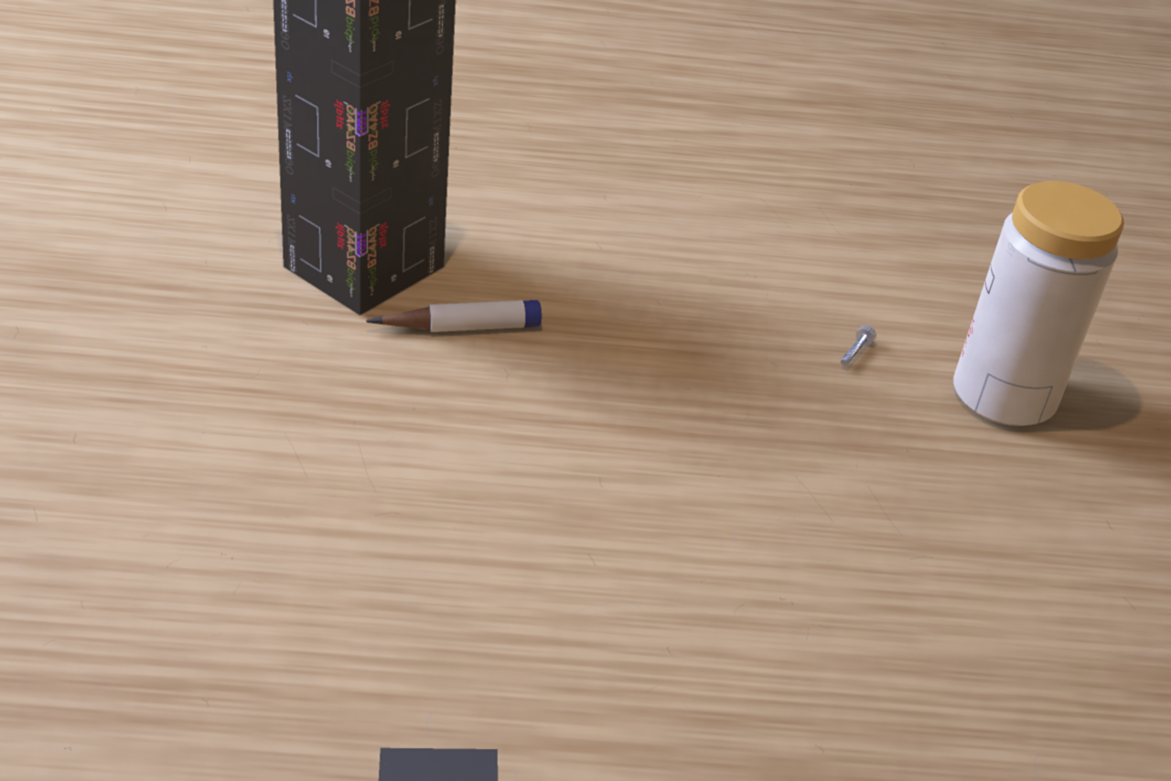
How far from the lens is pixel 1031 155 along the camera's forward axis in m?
1.15

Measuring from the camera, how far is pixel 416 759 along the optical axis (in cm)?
62.1

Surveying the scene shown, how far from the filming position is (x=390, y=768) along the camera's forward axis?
61.7 cm

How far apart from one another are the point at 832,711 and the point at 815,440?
0.637ft

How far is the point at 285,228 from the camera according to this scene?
0.93 meters

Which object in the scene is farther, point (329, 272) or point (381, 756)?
point (329, 272)

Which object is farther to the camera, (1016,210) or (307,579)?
(1016,210)

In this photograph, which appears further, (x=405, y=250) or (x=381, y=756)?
(x=405, y=250)

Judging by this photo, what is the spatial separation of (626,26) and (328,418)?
53.5 centimetres

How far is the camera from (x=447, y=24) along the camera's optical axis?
2.790 feet

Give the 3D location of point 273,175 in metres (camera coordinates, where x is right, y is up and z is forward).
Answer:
(-0.211, 0.145, 1.026)

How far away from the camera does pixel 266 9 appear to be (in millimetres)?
1205

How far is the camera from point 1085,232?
31.98 inches

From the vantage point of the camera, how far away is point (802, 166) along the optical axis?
110.1 cm

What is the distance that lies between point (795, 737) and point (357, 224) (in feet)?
1.26

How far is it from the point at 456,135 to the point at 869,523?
0.44m

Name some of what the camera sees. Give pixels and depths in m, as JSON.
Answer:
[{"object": "jar", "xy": [1037, 302], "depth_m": 0.836}, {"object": "marker", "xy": [467, 316], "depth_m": 0.906}]

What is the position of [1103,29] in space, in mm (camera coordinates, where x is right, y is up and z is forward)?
(452, 315, 1326)
